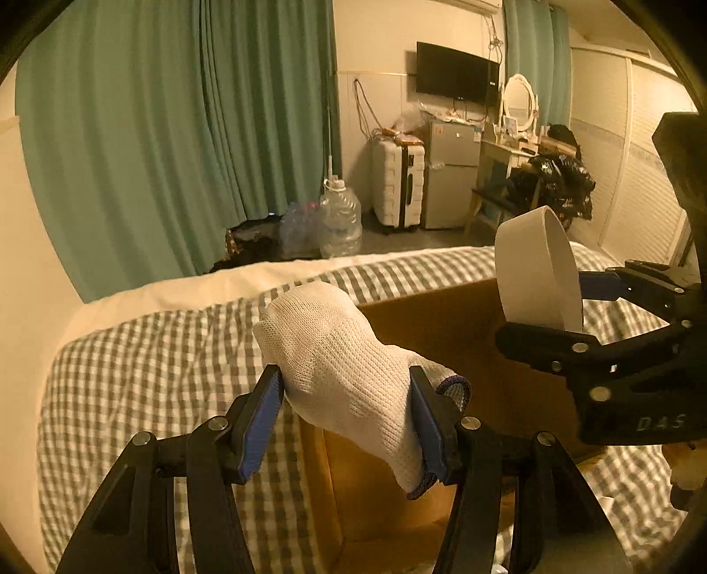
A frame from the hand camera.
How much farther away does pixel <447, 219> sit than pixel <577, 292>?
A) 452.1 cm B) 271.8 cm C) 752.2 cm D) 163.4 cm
D
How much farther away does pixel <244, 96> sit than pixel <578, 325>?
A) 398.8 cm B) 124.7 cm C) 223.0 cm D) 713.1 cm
B
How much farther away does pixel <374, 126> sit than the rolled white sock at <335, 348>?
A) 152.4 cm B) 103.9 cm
A
